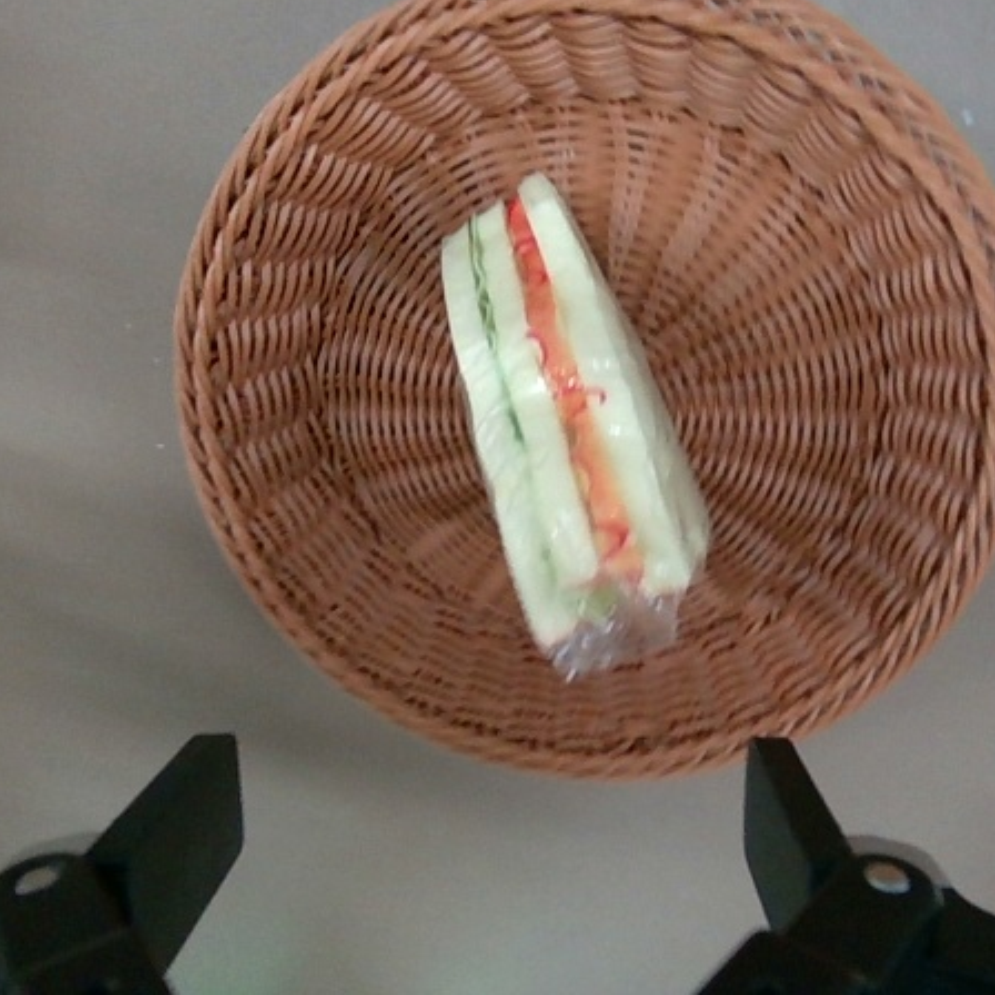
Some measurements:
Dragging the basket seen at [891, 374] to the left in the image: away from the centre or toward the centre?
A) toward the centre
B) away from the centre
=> A
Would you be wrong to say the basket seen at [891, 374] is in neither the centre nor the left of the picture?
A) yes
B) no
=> B
